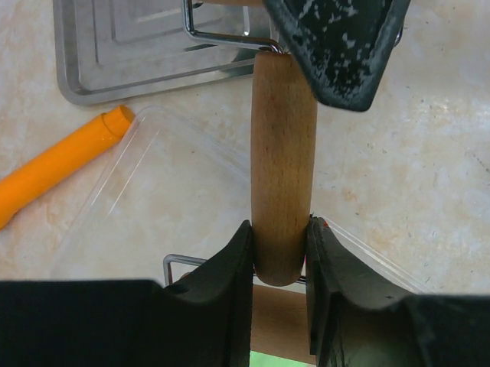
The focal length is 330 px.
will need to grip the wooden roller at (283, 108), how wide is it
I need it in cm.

Approximately 2.2 cm.

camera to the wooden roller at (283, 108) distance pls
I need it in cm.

Approximately 10.5 cm.

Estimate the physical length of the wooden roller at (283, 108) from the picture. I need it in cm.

Approximately 8.4 cm.

